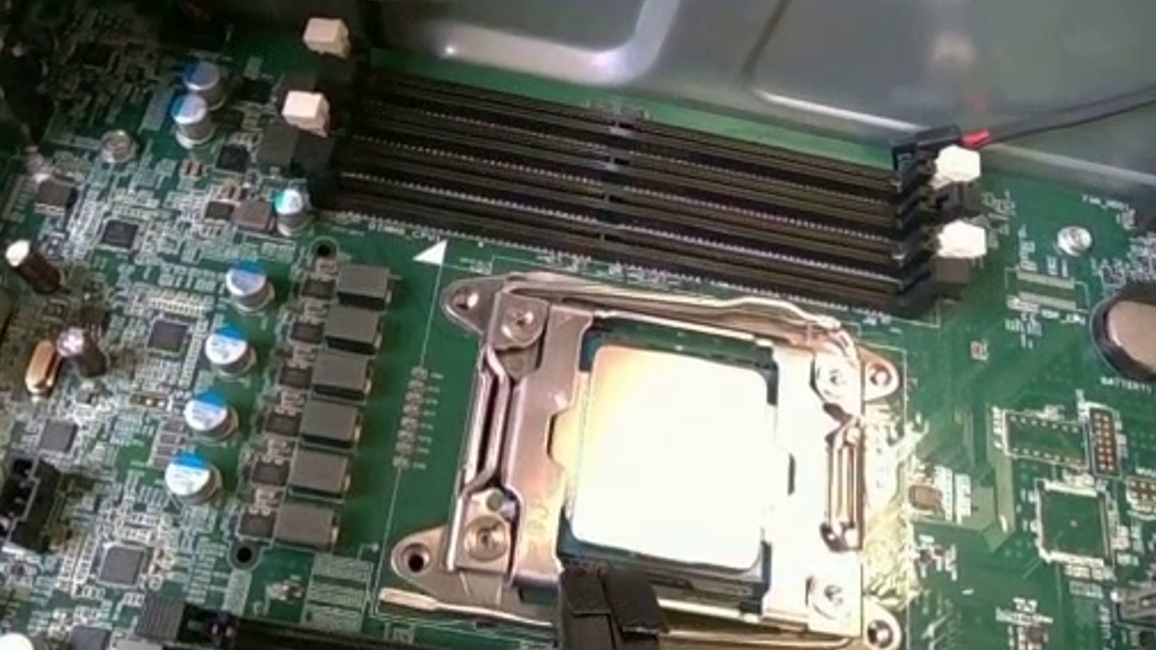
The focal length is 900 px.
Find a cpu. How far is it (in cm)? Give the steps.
Pixel: (683, 454)
Endpoints: (649, 557), (691, 355)
Size in pixels = sqrt((691 - 649)^2 + (557 - 355)^2) = 206 px
Physical size: about 4.3 cm
Distance from the camera = focal length * physical size / size in pixels = 900 * 4.3 / 206 = 18.8 cm
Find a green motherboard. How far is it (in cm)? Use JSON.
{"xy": [1081, 477], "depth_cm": 19.9}
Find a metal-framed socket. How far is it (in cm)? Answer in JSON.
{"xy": [488, 477], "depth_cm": 17.7}
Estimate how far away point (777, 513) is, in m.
0.180
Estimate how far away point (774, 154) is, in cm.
21.5
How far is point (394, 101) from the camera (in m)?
0.208
